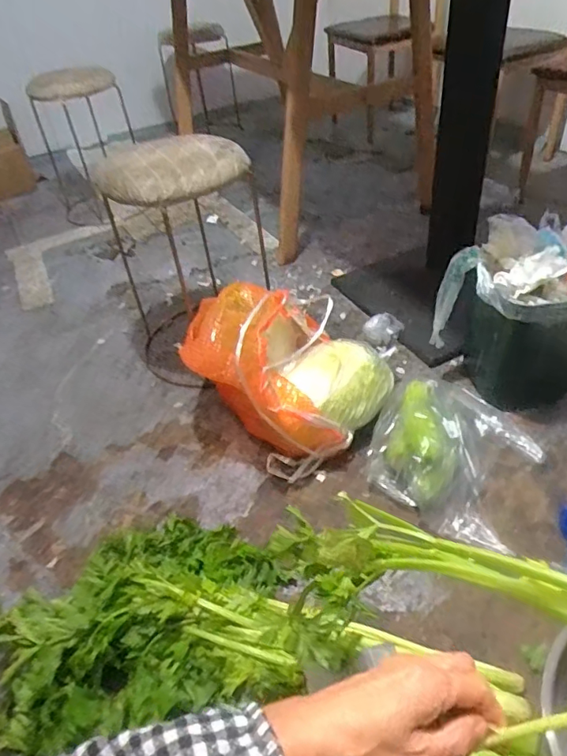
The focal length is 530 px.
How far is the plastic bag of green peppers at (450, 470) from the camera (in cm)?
94.1
